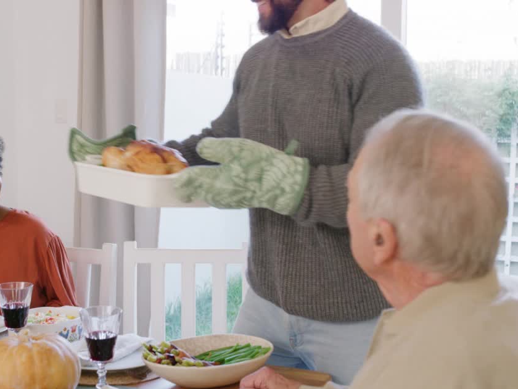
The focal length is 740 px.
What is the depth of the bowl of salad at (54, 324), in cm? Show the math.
Opposite edges: (26, 325), (81, 325)
Physical span ~ 13.0 cm
Span in pixels = 81 - 26 = 55 px
Depth = focal length * physical span / span in pixels = 740 * 13.0 / 55 = 174.9 cm
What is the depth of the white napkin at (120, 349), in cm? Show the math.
Opposite edges: (75, 349), (150, 339)
Physical span ~ 17.0 cm
Span in pixels = sqrt((150 - 75)**2 + (349 - 339)**2) = 76 px
Depth = focal length * physical span / span in pixels = 740 * 17.0 / 76 = 165.5 cm
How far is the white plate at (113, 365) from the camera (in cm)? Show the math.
Opposite edges: (81, 368), (142, 357)
Physical span ~ 13.1 cm
Span in pixels = sqrt((142 - 81)**2 + (368 - 357)**2) = 62 px
Depth = focal length * physical span / span in pixels = 740 * 13.1 / 62 = 156.4 cm
